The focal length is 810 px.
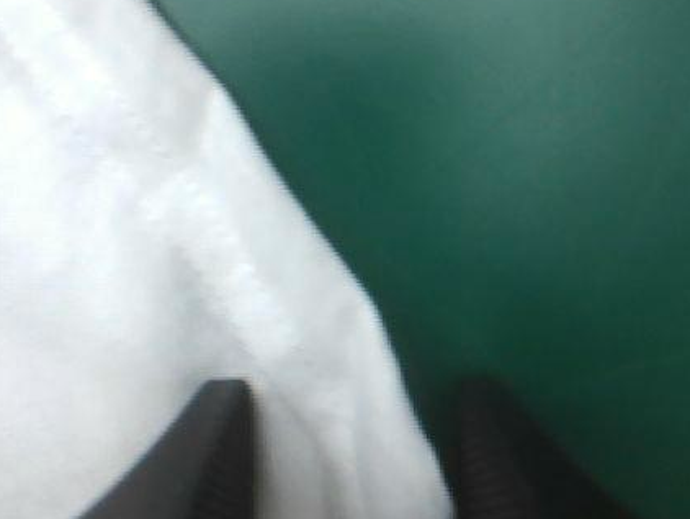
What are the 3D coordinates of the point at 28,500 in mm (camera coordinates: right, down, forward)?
(-44, 33, 114)

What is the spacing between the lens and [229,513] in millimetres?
104

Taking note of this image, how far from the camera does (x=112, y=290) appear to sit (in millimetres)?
106

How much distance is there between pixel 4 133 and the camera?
10.2 cm

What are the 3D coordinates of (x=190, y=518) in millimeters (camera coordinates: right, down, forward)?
(-16, 26, 84)

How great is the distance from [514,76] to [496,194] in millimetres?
15

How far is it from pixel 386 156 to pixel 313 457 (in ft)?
0.137

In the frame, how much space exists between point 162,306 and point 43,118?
2.8cm

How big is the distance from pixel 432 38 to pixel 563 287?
3.8 cm

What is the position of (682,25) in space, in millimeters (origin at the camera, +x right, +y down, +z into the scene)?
(42, -29, 101)

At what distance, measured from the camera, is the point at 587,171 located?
0.346 ft

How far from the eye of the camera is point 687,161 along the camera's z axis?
105mm

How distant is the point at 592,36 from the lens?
3.98 inches

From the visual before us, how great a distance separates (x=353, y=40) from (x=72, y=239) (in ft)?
0.145

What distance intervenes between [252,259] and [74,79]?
0.102 ft

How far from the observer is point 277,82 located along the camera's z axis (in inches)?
4.04

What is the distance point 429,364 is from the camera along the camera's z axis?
11.3 cm

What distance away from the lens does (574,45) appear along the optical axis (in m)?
0.101
